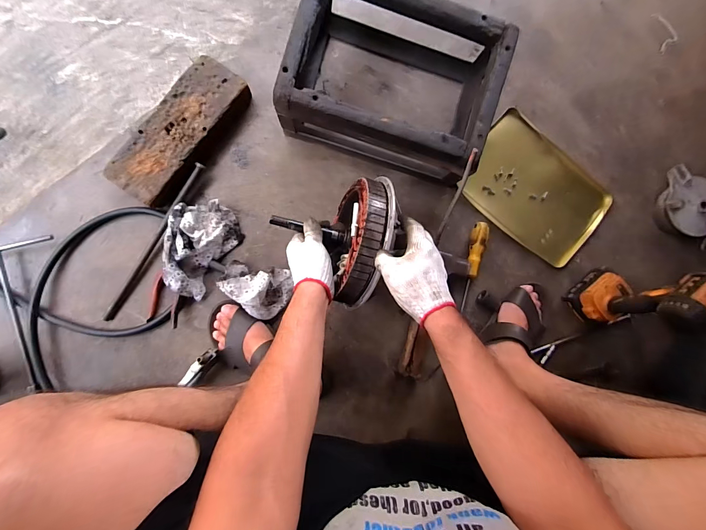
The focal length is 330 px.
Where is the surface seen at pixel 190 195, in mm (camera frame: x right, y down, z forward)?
(-319, -136, 642)

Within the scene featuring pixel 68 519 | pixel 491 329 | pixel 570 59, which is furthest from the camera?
pixel 570 59

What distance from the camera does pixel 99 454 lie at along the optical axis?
0.822ft

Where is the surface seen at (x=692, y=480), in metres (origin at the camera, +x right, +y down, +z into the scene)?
(0.315, 0.200, 0.304)

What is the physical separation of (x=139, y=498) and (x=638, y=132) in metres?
1.081

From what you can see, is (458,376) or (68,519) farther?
(458,376)

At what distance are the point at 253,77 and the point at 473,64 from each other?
0.452 m

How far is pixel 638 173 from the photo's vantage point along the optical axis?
74.7 centimetres

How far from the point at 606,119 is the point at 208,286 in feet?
3.083

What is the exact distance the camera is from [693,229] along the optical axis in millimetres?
704

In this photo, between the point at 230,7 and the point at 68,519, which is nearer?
the point at 68,519

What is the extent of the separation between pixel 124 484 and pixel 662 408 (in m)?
0.541

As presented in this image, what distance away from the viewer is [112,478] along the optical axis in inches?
9.74

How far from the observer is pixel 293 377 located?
1.181 feet

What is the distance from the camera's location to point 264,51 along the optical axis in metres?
0.663

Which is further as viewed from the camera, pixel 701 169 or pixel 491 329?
pixel 701 169

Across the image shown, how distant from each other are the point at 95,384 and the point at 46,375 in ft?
0.292

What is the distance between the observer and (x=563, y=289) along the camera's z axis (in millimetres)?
714

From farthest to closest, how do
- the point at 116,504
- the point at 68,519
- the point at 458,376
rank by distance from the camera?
the point at 458,376 → the point at 116,504 → the point at 68,519

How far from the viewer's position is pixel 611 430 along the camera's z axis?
393mm

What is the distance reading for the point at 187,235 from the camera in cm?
60.2

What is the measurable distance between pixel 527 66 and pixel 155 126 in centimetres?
78.5

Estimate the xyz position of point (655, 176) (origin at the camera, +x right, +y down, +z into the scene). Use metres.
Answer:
(0.695, -0.203, 0.754)
